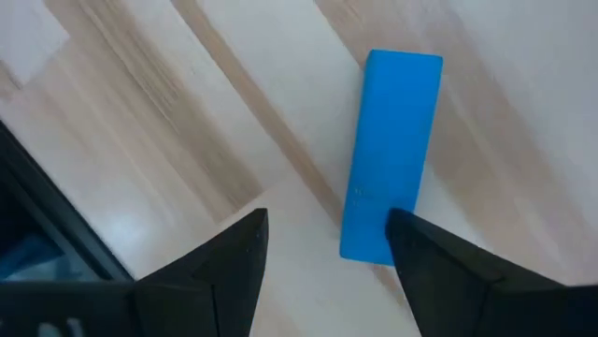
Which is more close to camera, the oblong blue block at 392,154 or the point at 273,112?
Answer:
The oblong blue block at 392,154
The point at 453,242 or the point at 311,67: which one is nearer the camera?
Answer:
The point at 453,242
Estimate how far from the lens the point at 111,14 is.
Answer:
12.5cm
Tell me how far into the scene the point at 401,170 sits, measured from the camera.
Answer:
10.5cm
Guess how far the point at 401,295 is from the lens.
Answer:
13.5cm
